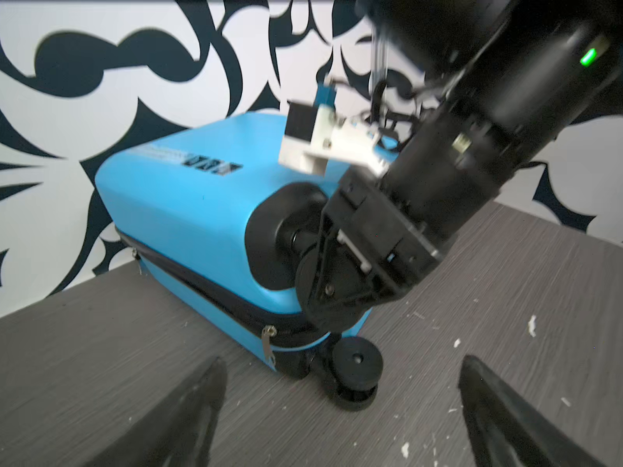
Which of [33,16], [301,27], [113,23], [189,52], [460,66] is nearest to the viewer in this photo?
[460,66]

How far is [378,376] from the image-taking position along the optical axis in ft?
0.87

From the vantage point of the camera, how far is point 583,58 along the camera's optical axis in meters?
0.10

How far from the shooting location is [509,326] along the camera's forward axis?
339 mm

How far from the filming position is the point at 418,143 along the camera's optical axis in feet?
0.46

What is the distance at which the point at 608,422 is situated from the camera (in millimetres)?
246

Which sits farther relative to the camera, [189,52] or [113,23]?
[189,52]

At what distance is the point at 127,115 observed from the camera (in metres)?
0.49

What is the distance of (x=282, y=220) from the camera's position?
0.21 metres

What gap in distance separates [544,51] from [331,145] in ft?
0.40

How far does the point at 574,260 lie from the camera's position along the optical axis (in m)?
0.41

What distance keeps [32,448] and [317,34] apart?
0.80 m

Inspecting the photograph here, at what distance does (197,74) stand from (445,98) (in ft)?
1.75

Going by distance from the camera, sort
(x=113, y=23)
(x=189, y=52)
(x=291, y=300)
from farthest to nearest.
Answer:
(x=189, y=52), (x=113, y=23), (x=291, y=300)

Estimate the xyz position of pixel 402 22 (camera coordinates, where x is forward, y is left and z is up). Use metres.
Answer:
(0.114, -0.042, 0.091)

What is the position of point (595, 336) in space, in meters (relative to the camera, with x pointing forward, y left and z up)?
(0.311, -0.374, -0.127)

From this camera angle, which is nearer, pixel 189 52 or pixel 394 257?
pixel 394 257

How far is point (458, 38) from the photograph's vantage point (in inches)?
4.39

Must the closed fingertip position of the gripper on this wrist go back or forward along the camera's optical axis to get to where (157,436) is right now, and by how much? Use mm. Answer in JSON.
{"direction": "back", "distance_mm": 28}

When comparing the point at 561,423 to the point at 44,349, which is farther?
the point at 44,349

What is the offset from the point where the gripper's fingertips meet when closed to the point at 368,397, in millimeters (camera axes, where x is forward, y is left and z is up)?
(186, -53, -116)

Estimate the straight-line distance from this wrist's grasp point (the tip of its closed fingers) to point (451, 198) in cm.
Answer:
10.2

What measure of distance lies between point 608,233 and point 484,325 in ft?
1.32

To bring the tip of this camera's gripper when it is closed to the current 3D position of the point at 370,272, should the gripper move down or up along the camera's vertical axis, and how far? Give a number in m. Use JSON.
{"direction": "up", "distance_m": 0.027}

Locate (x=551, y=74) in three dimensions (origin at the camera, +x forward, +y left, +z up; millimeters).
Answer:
(105, -109, 67)

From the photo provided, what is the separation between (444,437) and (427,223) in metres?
0.24

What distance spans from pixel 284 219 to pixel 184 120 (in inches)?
17.53
